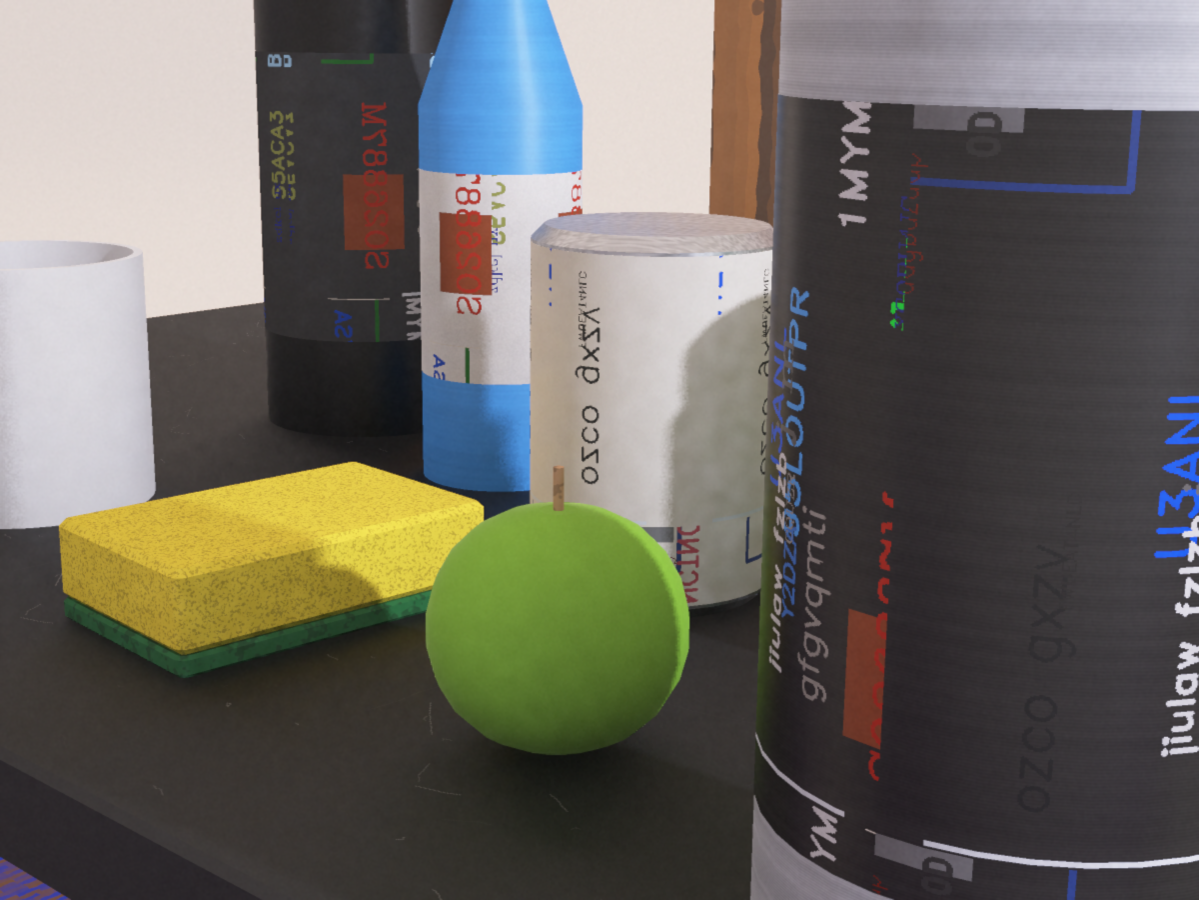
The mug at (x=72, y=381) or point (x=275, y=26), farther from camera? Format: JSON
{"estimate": "point (x=275, y=26)"}
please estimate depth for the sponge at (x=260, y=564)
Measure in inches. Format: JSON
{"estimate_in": 17.7}
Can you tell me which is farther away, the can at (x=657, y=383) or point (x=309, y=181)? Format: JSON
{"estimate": "point (x=309, y=181)"}
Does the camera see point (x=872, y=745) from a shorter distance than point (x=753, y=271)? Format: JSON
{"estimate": true}
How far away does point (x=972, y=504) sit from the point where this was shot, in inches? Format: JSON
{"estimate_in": 9.1}
